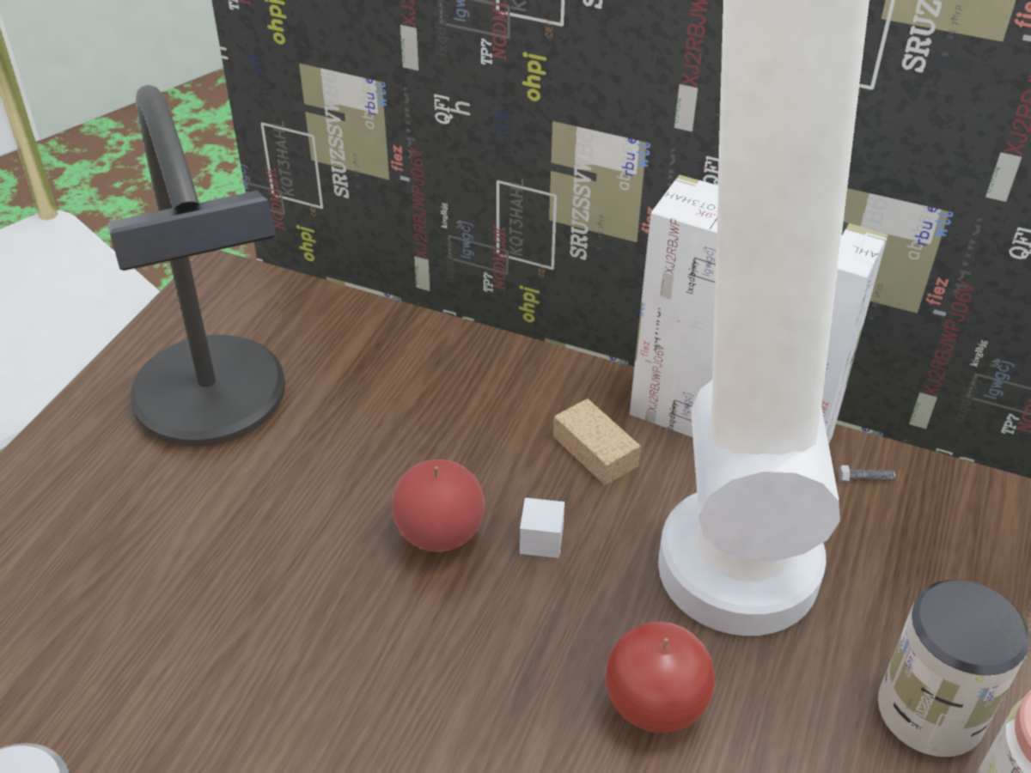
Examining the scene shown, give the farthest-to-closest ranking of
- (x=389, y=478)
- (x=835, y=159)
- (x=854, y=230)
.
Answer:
1. (x=389, y=478)
2. (x=854, y=230)
3. (x=835, y=159)

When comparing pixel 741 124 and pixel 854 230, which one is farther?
pixel 854 230

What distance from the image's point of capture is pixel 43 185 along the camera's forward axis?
1776 mm

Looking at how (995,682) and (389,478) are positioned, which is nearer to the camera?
(995,682)

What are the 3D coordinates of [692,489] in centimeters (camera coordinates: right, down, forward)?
(14.7, 8.6, 100.4)

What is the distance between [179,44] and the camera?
293.9 cm

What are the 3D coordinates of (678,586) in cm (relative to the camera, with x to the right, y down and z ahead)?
(12.2, 14.9, 90.0)

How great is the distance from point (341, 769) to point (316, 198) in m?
0.65

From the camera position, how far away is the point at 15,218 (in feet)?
8.49

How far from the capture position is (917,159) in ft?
3.19

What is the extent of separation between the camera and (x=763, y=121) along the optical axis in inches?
24.79

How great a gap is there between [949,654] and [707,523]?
0.17 meters

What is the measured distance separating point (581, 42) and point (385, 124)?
234mm

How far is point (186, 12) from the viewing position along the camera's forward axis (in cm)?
290.5

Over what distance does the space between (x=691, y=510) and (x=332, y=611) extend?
0.940 ft

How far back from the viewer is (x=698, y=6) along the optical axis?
962 millimetres

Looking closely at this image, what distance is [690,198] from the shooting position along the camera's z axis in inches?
36.52
